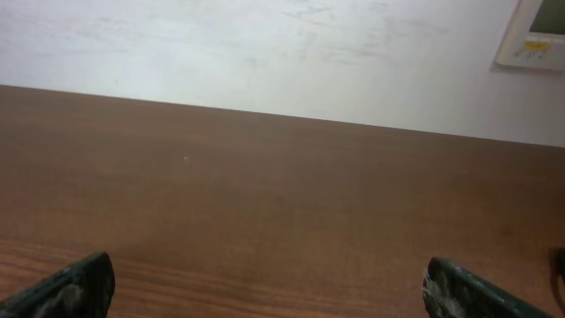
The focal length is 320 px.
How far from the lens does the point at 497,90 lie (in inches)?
22.69

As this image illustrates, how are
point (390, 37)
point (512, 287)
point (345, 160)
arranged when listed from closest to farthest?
point (512, 287)
point (345, 160)
point (390, 37)

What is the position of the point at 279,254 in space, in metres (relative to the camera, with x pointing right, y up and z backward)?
(-0.004, -0.096, -0.323)

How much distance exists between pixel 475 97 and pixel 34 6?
2.664ft

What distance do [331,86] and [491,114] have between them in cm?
30.2

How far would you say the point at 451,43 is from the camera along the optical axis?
1.782ft

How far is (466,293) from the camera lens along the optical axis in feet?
0.26

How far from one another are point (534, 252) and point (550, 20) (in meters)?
0.38

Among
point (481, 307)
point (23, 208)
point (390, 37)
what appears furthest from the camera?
point (390, 37)

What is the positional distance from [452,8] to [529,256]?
1.256ft

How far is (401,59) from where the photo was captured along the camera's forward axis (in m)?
0.56

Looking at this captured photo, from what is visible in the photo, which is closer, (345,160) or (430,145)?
(345,160)

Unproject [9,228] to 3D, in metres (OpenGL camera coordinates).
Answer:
(-0.278, -0.071, -0.313)

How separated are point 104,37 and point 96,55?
40mm

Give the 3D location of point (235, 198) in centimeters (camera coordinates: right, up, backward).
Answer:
(-5.8, -4.8, -39.3)

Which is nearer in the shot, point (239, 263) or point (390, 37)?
point (239, 263)

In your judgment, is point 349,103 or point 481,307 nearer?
point 481,307

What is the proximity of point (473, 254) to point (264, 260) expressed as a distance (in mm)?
228

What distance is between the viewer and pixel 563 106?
0.58 metres

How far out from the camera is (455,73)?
56.7 cm

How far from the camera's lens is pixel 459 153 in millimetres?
562

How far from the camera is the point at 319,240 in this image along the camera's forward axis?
0.34 meters

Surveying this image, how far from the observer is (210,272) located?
11.60 inches
